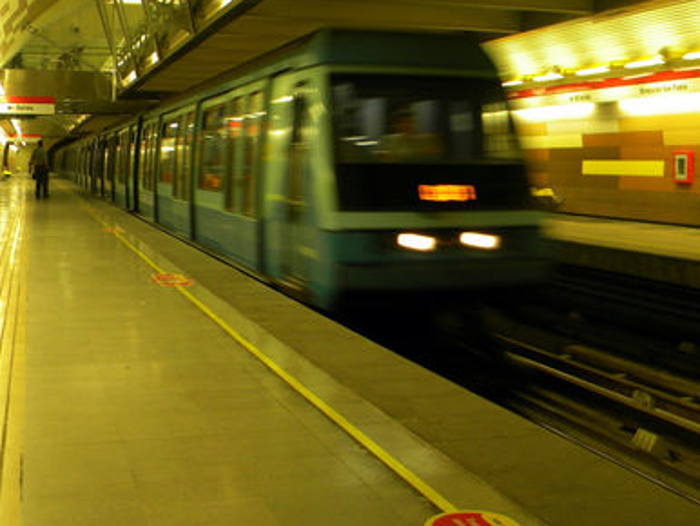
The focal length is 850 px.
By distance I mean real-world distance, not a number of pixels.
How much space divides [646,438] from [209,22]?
928 cm

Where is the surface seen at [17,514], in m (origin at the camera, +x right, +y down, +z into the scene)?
(-1.33, 1.00, 3.49)

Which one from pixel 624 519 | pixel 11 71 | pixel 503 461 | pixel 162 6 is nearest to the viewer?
pixel 624 519

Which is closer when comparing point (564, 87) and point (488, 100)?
point (488, 100)

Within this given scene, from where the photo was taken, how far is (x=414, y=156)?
297 inches

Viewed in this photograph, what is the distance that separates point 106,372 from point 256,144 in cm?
432

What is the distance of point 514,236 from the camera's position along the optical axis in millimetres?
7620

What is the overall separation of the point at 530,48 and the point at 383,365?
34.0 ft

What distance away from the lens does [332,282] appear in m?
7.26

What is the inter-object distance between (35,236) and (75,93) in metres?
18.8

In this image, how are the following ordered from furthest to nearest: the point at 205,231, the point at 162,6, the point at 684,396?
the point at 162,6, the point at 205,231, the point at 684,396

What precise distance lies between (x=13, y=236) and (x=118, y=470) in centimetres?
1213

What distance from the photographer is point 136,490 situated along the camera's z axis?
12.3 feet

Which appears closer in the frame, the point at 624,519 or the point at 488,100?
the point at 624,519

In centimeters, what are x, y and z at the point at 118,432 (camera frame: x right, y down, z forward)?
(-121, 89, 454)

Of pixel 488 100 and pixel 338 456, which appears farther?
pixel 488 100

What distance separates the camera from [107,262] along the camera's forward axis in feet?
37.5

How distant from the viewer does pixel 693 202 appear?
608 inches

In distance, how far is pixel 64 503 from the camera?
3.61 metres

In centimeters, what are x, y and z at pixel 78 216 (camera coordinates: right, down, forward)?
(-634, -109, 1983)

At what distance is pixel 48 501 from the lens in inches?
143

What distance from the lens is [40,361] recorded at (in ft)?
19.7

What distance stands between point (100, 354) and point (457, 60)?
163 inches
